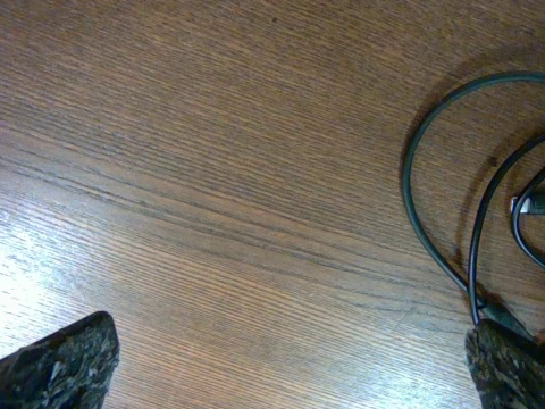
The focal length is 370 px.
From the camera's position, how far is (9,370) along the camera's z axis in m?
0.066

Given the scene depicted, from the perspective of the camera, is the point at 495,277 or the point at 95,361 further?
the point at 495,277

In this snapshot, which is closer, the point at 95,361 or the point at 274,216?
the point at 95,361

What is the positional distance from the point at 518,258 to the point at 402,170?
7.3 centimetres

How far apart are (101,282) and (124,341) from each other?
0.035 m

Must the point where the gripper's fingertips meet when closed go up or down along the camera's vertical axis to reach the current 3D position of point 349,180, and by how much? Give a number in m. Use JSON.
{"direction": "up", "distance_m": 0.045}

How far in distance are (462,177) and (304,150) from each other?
2.93 inches

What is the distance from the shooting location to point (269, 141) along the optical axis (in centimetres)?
16.9

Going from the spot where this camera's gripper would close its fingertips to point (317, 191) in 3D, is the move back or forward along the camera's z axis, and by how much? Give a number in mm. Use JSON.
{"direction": "forward", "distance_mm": 78}

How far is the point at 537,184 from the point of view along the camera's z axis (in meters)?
0.160

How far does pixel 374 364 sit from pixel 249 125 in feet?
0.455

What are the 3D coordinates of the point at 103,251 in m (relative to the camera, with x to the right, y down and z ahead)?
(-0.084, 0.024, 0.191)

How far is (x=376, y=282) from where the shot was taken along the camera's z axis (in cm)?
18.1

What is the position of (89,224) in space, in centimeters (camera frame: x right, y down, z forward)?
(-9.0, 1.0, 18.8)

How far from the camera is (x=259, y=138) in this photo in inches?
6.68

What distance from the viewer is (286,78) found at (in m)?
0.162

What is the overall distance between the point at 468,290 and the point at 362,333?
0.057 meters

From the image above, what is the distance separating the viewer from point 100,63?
0.169 metres

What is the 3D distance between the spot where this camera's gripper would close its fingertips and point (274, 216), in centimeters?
8.8

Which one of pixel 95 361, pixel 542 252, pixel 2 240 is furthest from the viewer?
pixel 2 240

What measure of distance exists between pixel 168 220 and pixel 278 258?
5.7 centimetres

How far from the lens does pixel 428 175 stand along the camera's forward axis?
0.543ft

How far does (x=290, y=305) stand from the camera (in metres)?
0.188

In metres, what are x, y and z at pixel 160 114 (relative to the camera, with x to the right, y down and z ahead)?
(-0.050, -0.041, 0.171)

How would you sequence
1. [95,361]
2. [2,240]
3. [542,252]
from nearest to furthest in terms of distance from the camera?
[95,361] < [542,252] < [2,240]

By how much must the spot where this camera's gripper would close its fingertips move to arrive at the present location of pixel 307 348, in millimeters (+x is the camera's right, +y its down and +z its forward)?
(12, 42, 98)
